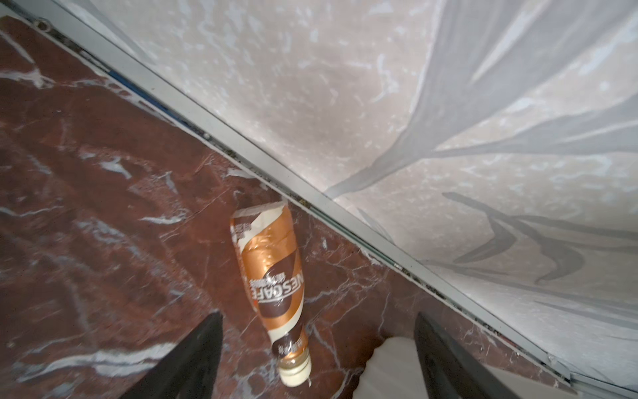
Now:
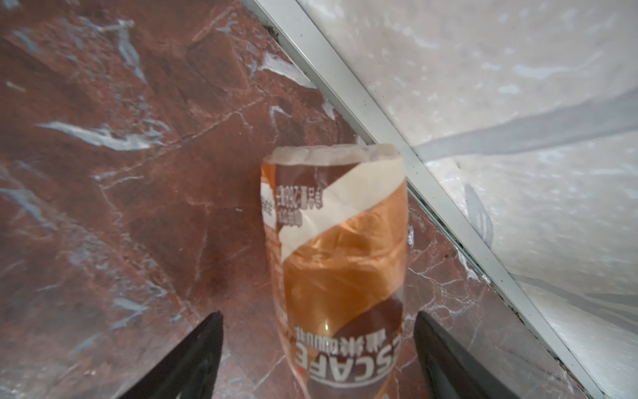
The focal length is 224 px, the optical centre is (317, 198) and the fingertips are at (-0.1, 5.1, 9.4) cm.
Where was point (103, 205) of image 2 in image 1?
[163, 248]
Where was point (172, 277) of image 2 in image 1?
[194, 277]
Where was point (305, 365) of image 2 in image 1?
[255, 297]
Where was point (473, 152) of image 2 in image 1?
[348, 191]
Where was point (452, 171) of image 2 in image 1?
[347, 202]
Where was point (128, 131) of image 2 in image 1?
[172, 215]
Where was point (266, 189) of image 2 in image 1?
[232, 228]
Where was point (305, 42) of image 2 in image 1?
[249, 154]
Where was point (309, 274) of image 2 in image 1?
[250, 255]
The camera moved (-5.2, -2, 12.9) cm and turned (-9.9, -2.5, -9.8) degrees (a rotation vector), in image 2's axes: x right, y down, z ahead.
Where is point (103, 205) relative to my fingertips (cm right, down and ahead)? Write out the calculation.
Same point in image 1: (163, 248)
Lens distortion: small
With the camera's turn undone = (163, 248) rotated by (9.9, 2.5, 9.8) degrees = (176, 183)
Shift in x = 176 − 103 = 73 px
Pixels from centre = 176 − 317 = -141 px
Depth = (focal length × move right − pixels from centre × move ahead) ÷ shift = (224 × (-5.2) − (-141) × 12.9) ÷ 73 = (-1164.8 − (-1818.9)) ÷ 73 = 654.1 ÷ 73 = 9.0 cm
Right of the camera = (x − centre x) × depth ÷ focal length = (103 − 317) × 9.0 ÷ 224 = -8.6 cm
Down from the camera = (y − centre y) × depth ÷ focal length = (205 − 198) × 9.0 ÷ 224 = 0.3 cm
Offset = (right, down, depth) − fingertips = (-8.6, 0.3, 9.0) − (-0.1, 5.1, 9.4) = (-8.5, -4.8, -0.4) cm
If I closed now, would that point be between the fingertips? no
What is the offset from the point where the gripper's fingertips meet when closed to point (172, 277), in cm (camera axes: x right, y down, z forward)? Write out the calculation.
Same point in image 1: (194, 277)
Lens distortion: small
With the camera's turn undone = (194, 277) rotated by (9.9, 2.5, 9.8) degrees = (203, 215)
Shift in y = 215 − 277 = -62 px
Pixels from centre = 215 − 198 = 17 px
Depth = (focal length × move down − pixels from centre × move ahead) ÷ shift = (224 × (-2) − 17 × 12.9) ÷ (-62) = (-448 − 219.3) ÷ (-62) = -667.3 ÷ (-62) = 10.8 cm
Right of the camera ≈ -7.0 cm
Down from the camera ≈ 3.5 cm
Offset = (right, down, depth) − fingertips = (-7.0, 3.5, 10.8) − (-0.1, 5.1, 9.4) = (-6.9, -1.6, 1.4) cm
If I closed now, would that point be between the fingertips? no
